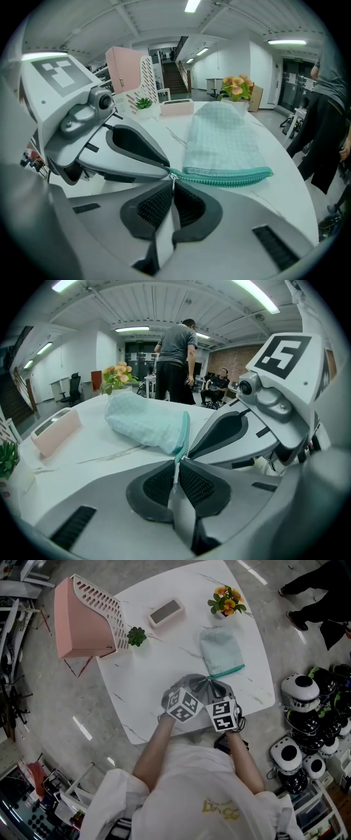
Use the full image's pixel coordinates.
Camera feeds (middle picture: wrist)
lens-to-point <122, 393> distance - 15 centimetres
point <156, 407> distance from lens - 21 centimetres
point <156, 407> → point <122, 393> length - 9 centimetres
point <229, 366>-point <125, 364> closer to camera - Point <125, 364>
point <199, 442> depth estimate - 11 centimetres
point <233, 433> camera depth - 10 centimetres
point-to-point distance point <125, 364>–point <214, 421> - 30 centimetres
